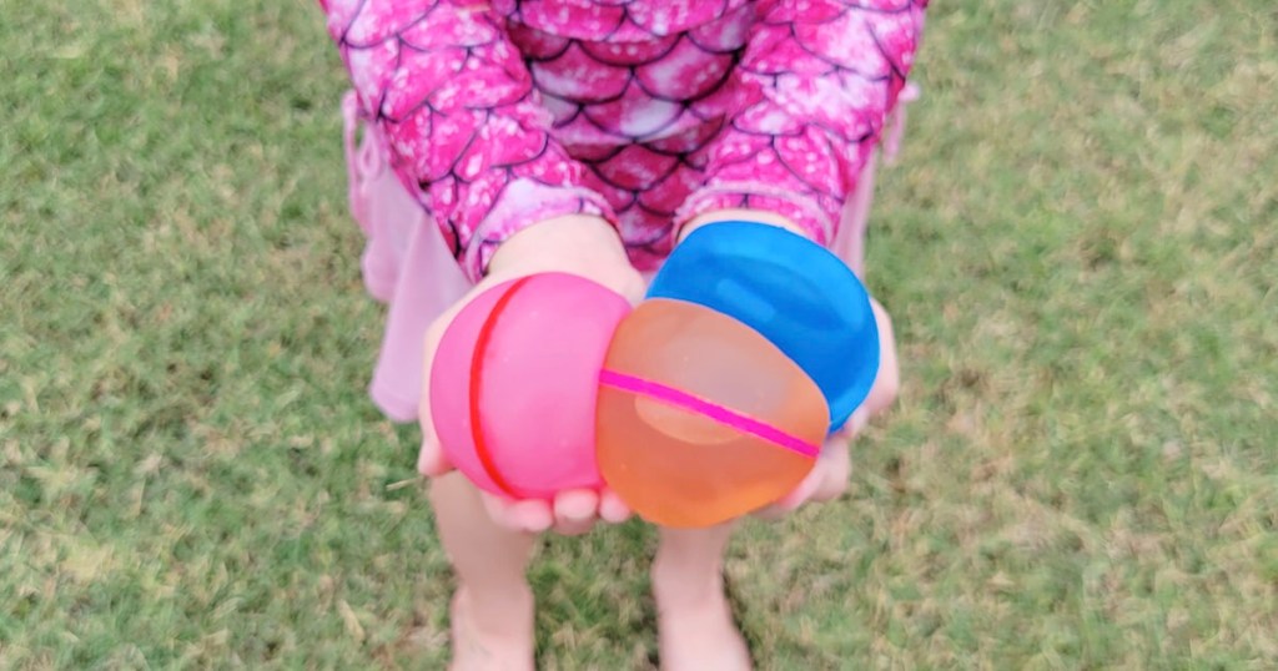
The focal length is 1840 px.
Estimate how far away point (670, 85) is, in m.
0.606
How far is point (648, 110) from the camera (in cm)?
61.4
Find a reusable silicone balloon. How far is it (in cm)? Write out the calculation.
Position in the image: (702, 417)
Edges: (607, 353), (799, 480)
Span in the image = sqrt((799 - 607)**2 + (480 - 353)**2) = 230 px
Actual span ~ 6.0 cm
Depth = focal length * actual span / span in the image = 1840 * 6.0 / 230 = 48.0 cm
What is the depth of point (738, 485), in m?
0.481
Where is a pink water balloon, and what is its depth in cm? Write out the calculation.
Position in the image: (524, 384)
Edges: (496, 493), (554, 272)
Span in the image = sqrt((554 - 496)**2 + (493 - 272)**2) = 228 px
Actual span ~ 6.0 cm
Depth = focal length * actual span / span in the image = 1840 * 6.0 / 228 = 48.4 cm
